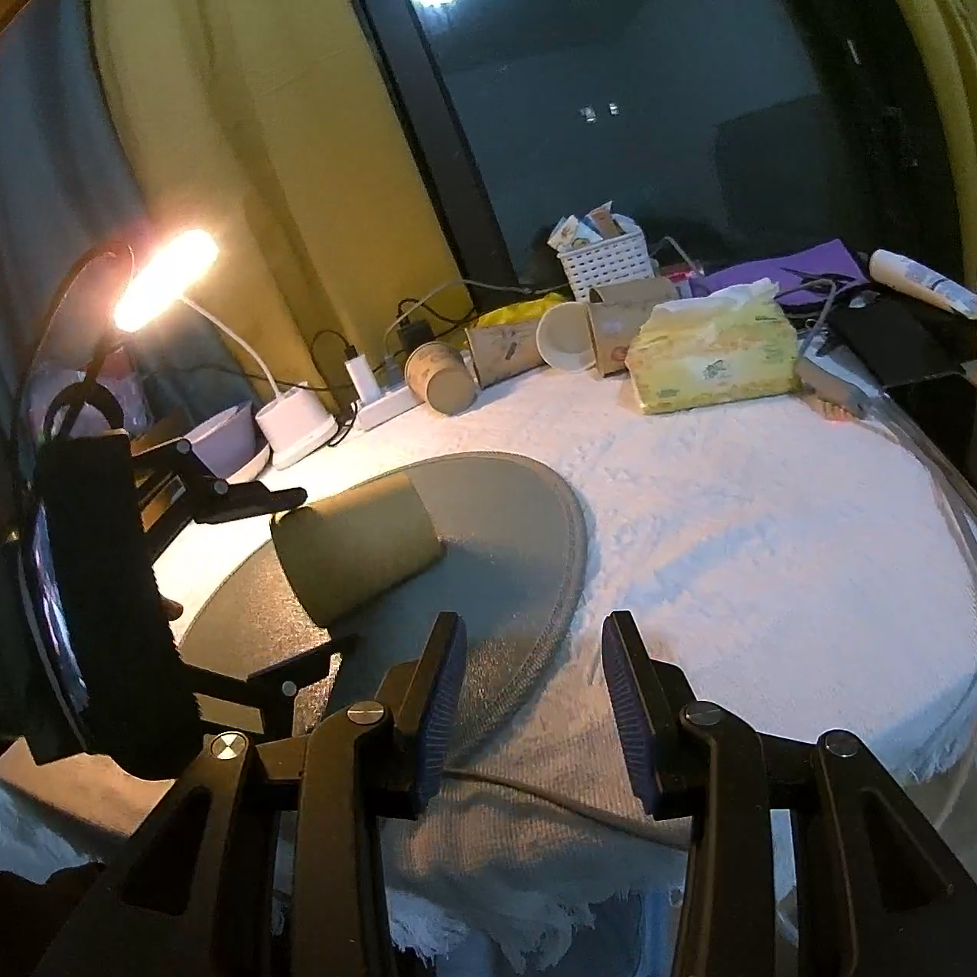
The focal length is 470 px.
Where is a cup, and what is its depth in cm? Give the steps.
Position in the image: (360, 548)
Opposite edges: (331, 496), (382, 595)
Size in pixels = √((382 − 331)² + (595 − 496)²) = 111 px
Physical size ≈ 6.0 cm
Distance = focal length × physical size ÷ size in pixels = 470 × 6.0 ÷ 111 = 25.4 cm
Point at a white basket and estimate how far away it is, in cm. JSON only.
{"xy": [605, 265], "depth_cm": 47.7}
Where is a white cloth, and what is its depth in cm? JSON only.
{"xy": [770, 536], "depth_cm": 19.4}
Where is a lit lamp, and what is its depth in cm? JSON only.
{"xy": [165, 280], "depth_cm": 35.7}
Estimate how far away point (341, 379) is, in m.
0.60
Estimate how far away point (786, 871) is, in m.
0.09
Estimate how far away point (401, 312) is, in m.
0.55
